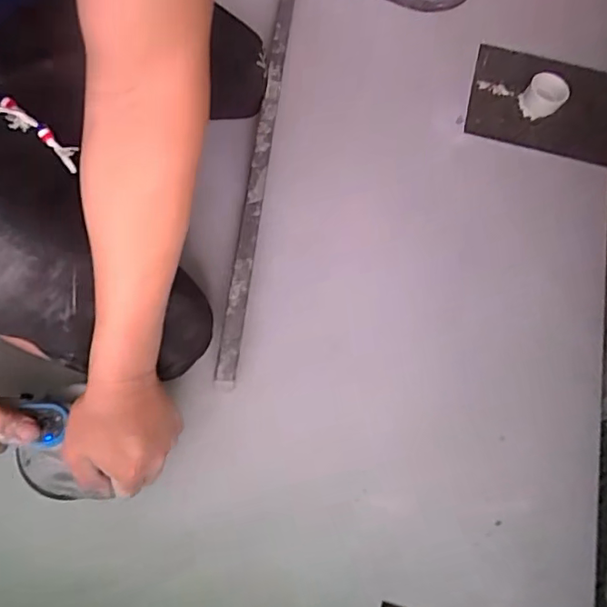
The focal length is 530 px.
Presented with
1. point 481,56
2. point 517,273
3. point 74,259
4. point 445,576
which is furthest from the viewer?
point 481,56

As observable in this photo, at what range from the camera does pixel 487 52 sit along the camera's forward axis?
0.824m

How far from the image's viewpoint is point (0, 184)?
441mm

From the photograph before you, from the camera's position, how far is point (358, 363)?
0.676m

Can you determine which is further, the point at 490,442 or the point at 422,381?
the point at 422,381

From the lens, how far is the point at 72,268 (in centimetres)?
45.5

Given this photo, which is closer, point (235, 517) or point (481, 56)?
point (235, 517)

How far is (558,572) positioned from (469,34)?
74.6 cm

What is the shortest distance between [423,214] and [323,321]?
21.9 centimetres

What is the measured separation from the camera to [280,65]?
2.355 ft

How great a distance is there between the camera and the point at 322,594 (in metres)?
0.550

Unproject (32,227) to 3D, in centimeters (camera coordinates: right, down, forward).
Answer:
(-22.5, -6.3, 44.2)

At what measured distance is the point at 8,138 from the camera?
0.465 metres

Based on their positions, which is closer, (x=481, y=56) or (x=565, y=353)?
(x=565, y=353)

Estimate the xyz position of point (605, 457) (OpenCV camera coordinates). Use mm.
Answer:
(334, 170, 588)

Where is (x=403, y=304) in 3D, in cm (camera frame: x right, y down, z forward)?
(14.3, 0.2, 75.6)

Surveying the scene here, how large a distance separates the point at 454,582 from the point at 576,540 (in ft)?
0.441

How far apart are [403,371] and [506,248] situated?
222 millimetres

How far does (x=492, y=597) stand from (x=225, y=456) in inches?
12.62

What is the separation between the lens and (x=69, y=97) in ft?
1.681

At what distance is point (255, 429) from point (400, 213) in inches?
14.77

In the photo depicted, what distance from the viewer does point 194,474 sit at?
0.627 meters

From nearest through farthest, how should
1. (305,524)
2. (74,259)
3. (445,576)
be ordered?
(74,259) < (445,576) < (305,524)
